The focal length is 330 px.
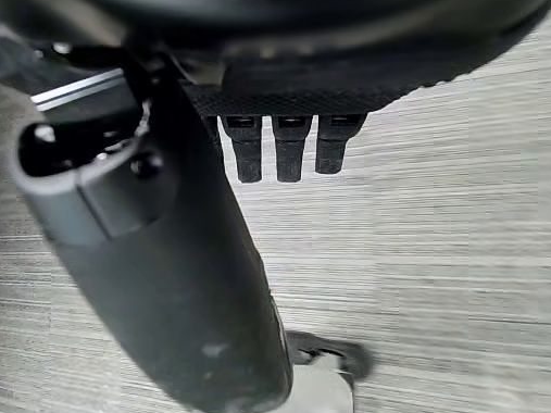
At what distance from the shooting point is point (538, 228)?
18.95 inches

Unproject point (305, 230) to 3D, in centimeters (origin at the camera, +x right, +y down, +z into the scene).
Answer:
(5.3, 4.5, 59.0)

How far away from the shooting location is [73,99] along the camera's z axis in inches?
1.88

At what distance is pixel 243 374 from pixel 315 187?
53.7 cm

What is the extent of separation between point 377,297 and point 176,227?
53.3cm

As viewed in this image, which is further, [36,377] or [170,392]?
[36,377]

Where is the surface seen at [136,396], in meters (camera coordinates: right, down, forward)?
(-0.281, 0.382, 0.650)

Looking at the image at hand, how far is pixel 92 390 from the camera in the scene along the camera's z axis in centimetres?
68.2

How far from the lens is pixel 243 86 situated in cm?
6.6

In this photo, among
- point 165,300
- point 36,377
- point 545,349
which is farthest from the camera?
point 36,377

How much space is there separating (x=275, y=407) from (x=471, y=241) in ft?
1.67

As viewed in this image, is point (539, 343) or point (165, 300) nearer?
point (165, 300)

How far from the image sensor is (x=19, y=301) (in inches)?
30.68

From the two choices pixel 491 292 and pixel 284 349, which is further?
pixel 491 292

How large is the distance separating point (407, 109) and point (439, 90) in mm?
57

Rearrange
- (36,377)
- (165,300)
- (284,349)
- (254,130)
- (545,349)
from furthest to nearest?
(36,377), (545,349), (254,130), (284,349), (165,300)

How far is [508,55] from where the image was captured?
527mm

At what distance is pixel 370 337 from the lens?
525 mm

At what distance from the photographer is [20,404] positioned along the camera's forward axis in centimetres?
72.9

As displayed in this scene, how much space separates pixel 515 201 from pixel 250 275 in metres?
0.56

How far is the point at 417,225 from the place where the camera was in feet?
1.74

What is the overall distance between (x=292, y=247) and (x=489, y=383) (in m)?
0.35

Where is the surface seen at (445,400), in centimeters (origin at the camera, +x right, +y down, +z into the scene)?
(24.7, 28.4, 48.6)
